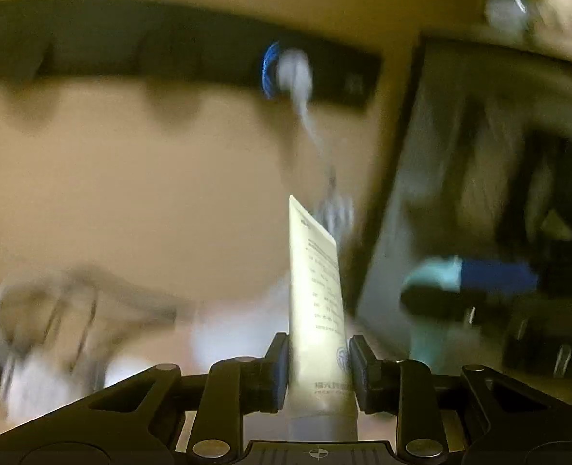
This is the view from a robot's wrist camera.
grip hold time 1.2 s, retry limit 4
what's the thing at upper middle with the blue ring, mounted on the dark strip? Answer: a white plug with a cord
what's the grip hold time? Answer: 1.2 s
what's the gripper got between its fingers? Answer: a pale tube with printed text
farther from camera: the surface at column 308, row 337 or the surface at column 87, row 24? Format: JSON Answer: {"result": "surface at column 87, row 24"}
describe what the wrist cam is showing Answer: A black two-fingered gripper holds a pale printed tube upright, with a blurry background of a beige wall, a dark strip with a white plug and cord, and dark shelving on the right.
